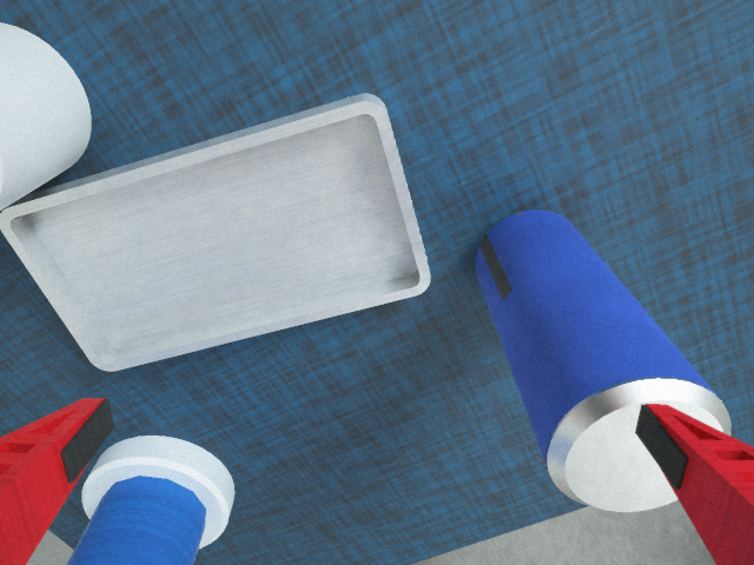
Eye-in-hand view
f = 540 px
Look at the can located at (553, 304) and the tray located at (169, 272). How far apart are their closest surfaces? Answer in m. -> About 0.02 m.
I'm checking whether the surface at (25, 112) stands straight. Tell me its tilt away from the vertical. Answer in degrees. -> About 0 deg.
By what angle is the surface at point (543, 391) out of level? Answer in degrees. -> About 90 deg.
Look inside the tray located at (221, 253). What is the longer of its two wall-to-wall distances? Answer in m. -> About 0.17 m.
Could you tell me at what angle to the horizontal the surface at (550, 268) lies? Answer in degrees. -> About 90 deg.
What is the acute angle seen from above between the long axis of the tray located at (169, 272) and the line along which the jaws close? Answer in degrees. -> About 17 deg.
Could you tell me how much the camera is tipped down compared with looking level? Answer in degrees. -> About 61 deg.
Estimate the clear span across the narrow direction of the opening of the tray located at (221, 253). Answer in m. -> About 0.08 m.
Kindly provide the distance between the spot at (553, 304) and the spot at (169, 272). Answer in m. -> About 0.18 m.
